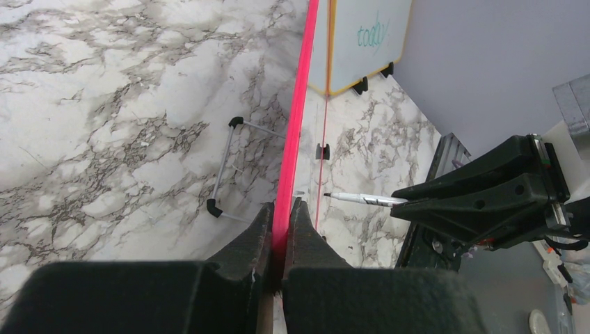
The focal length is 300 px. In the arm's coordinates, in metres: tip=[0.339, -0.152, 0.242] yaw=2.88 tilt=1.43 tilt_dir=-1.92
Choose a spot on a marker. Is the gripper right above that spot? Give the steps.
Marker: pixel (363, 198)
Going straight down, the gripper lands at: (177, 281)
Gap right in the picture: about 0.134 m
Gap up in the picture: about 0.068 m
Picture right, in the arm's axes = (cos(yaw), sin(yaw)) = (cos(2.88), sin(2.88)) = (-0.966, 0.259)
Picture up, in the arm's axes = (-sin(yaw), cos(yaw)) = (-0.259, -0.966)
Move = gap right * picture right + gap up * picture up = 0.134 * (-0.966, 0.259) + 0.068 * (-0.259, -0.966) = (-0.147, -0.031) m
New position = tip + move = (0.339, -0.152) + (-0.147, -0.031) = (0.192, -0.183) m
Distance to move = sqrt((-0.147)^2 + (-0.031)^2) = 0.150 m
Lined up (within 0.02 m)? 0.150 >= 0.02, so no
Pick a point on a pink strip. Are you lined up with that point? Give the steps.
Pink strip: pixel (302, 90)
Going straight down, the gripper lands at: (177, 281)
Gap right in the picture: about -0.007 m, after correcting for the viewing angle (in raw pixels, the point is right of the landing spot)
Gap up in the picture: about 0.050 m
Picture right, in the arm's axes = (cos(yaw), sin(yaw)) = (cos(2.88), sin(2.88)) = (-0.966, 0.259)
Picture up, in the arm's axes = (-sin(yaw), cos(yaw)) = (-0.259, -0.966)
Move = gap right * picture right + gap up * picture up = -0.007 * (-0.966, 0.259) + 0.050 * (-0.259, -0.966) = (-0.006, -0.050) m
New position = tip + move = (0.339, -0.152) + (-0.006, -0.050) = (0.333, -0.202) m
Distance to move = sqrt((-0.006)^2 + (-0.050)^2) = 0.050 m
Lined up (within 0.02 m)? 0.050 >= 0.02, so no
